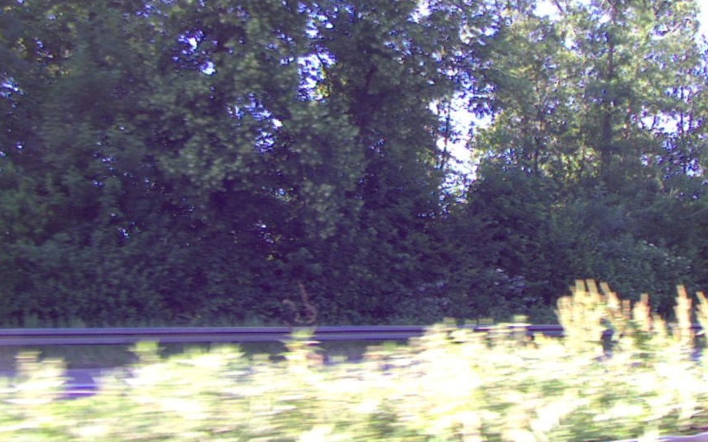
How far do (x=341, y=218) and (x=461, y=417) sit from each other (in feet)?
63.4

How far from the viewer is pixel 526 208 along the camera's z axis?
96.4 ft

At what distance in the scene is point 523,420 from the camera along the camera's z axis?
3.76m

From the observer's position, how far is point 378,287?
25.2 meters

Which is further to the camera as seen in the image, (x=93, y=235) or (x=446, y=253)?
(x=446, y=253)

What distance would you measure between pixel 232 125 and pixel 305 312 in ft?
17.9

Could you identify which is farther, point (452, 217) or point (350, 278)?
point (452, 217)

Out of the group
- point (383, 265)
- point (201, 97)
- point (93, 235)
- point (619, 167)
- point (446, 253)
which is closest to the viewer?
point (93, 235)

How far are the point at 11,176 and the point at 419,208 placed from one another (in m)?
12.7

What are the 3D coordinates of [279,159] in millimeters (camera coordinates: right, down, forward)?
(-1980, -1526, 21131)

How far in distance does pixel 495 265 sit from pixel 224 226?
9985 millimetres

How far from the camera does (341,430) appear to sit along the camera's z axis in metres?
3.97

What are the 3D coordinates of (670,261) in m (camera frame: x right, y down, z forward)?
(12.00, 1.54, 32.45)

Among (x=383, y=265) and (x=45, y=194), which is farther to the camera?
(x=383, y=265)

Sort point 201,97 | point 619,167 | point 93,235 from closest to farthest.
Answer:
point 93,235 < point 201,97 < point 619,167

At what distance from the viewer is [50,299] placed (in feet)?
60.9

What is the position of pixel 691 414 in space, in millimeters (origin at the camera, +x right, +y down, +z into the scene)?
(1855, 1038, 4654)

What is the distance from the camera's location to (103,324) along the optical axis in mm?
16464

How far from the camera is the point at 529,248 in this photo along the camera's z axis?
29071 millimetres

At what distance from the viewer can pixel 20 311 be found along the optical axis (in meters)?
18.0

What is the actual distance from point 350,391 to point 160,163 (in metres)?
16.5

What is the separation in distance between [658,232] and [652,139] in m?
16.6

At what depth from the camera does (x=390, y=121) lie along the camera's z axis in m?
26.1
